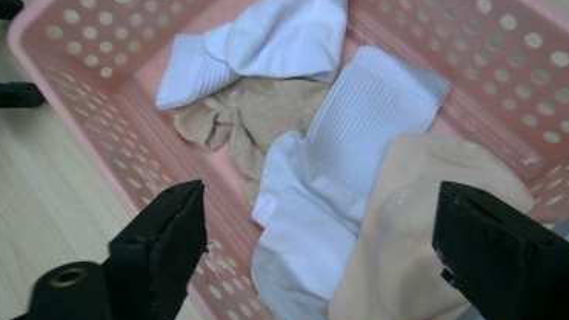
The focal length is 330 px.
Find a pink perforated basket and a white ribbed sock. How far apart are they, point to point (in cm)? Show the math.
Pink perforated basket: pixel (529, 66), depth ≈ 17.4 cm
White ribbed sock: pixel (385, 99), depth ≈ 22.5 cm
Offset across the image ≈ 6.2 cm
Depth offset = 22.5 - 17.4 = 5.1 cm
Total distance = sqrt(offset across the image^2 + depth offset^2) = sqrt(6.2^2 + 5.1^2) = 8.0 cm
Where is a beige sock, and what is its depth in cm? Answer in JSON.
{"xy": [392, 293], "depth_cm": 17.4}
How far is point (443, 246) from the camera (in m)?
0.093
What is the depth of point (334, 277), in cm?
20.9
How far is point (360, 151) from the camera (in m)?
0.218
